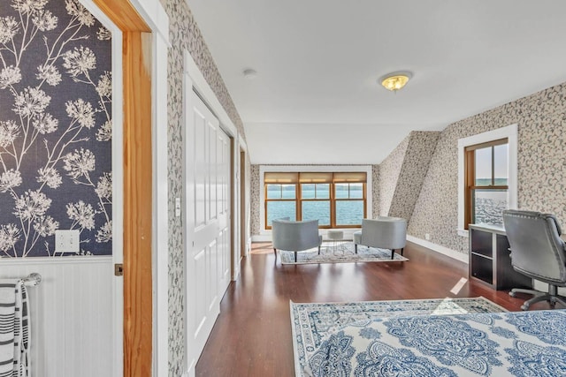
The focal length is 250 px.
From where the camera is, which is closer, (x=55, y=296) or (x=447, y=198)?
(x=55, y=296)

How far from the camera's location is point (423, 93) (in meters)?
3.04

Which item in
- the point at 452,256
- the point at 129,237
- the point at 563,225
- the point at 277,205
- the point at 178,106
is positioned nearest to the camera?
the point at 129,237

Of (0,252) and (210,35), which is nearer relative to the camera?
(0,252)

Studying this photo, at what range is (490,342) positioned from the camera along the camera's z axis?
3.33ft

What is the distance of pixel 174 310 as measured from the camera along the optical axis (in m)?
1.38

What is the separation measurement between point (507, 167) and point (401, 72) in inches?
99.2

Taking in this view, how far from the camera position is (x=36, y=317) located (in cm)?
121

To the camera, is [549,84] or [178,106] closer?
[178,106]

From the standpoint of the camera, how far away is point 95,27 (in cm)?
121

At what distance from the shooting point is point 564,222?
109 inches

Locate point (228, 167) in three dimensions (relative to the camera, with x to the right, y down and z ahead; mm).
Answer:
(-707, -276, 3240)

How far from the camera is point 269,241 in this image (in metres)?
5.94

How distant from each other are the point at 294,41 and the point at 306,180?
14.6 feet

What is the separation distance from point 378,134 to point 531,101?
2276mm

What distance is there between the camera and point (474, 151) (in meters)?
4.18

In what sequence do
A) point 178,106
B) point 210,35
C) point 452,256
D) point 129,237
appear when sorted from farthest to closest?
1. point 452,256
2. point 210,35
3. point 178,106
4. point 129,237

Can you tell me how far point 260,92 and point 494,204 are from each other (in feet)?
12.9

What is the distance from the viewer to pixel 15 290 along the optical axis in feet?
3.70

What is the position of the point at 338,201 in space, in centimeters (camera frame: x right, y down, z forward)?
(141, 34, 637)

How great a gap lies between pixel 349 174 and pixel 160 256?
18.7 ft

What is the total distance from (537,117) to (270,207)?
4.85 meters

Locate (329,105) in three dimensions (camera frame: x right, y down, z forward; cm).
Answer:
(65, -117, 351)
